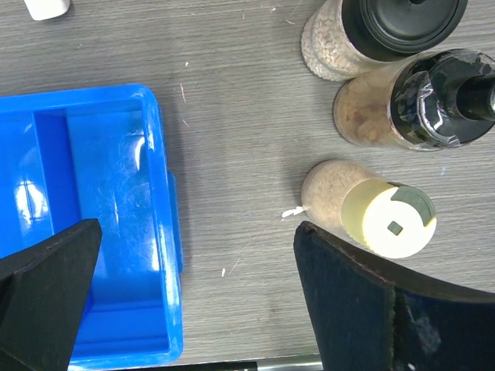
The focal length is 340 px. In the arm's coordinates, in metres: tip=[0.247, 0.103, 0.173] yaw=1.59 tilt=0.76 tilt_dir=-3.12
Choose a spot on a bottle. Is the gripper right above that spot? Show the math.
Bottle: pixel (367, 31)
Where the gripper would land: (198, 186)
Gap right in the image ≈ 0.100 m
Gap up in the image ≈ 0.103 m
Image right, in the arm's axes = (cos(yaw), sin(yaw)) = (cos(1.59), sin(1.59)) = (-0.019, 1.000)
Image up, in the arm's axes = (-sin(yaw), cos(yaw)) = (-1.000, -0.019)
Move = gap right × image right + gap up × image up = 0.100 × (-0.019, 1.000) + 0.103 × (-1.000, -0.019) = (-0.105, 0.098) m
Goal = tip + move = (0.247, 0.103) + (-0.105, 0.098) = (0.142, 0.201) m
Distance to move = √((-0.105)² + 0.098²) = 0.144 m
Lined up (within 0.02 m)? 0.144 ≥ 0.02, so no
